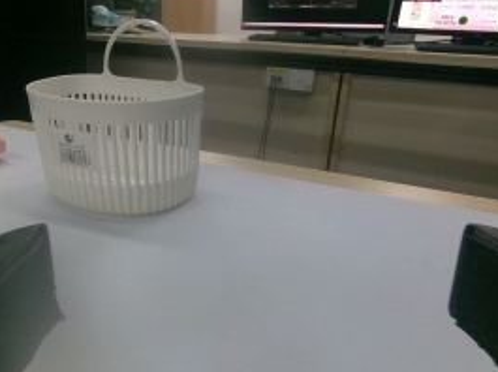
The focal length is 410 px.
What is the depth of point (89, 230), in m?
0.33
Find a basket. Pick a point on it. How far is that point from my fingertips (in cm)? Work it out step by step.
Where the fingertips would meet: at (245, 233), depth ≈ 11.2 cm
Basket: at (115, 123), depth ≈ 31.2 cm
Ahead = object depth − fingertip depth = 31.2 − 11.2 = 20.0 cm
Right of the fingertips ≈ -8.4 cm
Down from the fingertips ≈ -7.3 cm
Total distance = √(ahead² + right² + down²) = √(20.0² + (-8.4)² + (-7.3)²) = 22.9 cm
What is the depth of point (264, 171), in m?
0.54
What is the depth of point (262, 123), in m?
1.56
